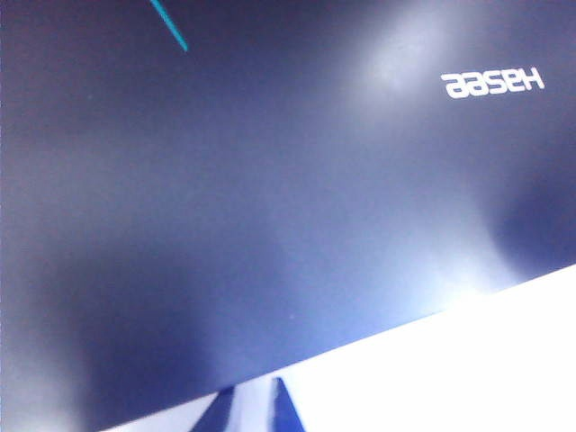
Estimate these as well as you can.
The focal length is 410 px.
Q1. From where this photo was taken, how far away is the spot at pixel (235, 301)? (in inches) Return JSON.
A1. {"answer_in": 4.3}

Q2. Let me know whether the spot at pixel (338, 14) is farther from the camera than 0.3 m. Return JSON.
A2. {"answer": false}

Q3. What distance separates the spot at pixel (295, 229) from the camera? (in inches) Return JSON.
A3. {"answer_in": 4.7}

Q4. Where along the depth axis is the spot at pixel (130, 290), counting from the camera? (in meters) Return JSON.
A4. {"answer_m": 0.102}

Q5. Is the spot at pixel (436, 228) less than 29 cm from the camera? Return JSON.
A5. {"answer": true}

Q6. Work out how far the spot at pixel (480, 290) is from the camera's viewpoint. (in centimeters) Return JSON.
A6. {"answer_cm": 13.1}

